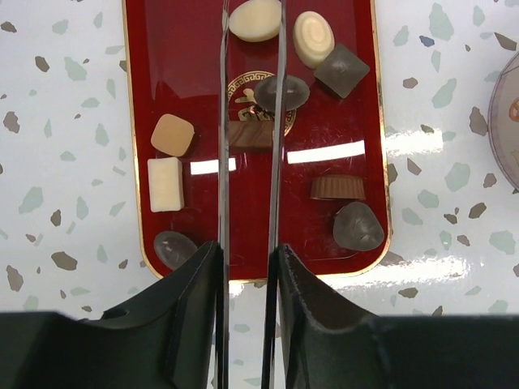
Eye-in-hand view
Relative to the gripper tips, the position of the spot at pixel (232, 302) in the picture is lower.
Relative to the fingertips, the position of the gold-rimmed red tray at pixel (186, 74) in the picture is higher.
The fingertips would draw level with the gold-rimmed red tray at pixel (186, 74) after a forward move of 14.0 centimetres.
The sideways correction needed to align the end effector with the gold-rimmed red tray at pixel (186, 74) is 4.8 centimetres left.
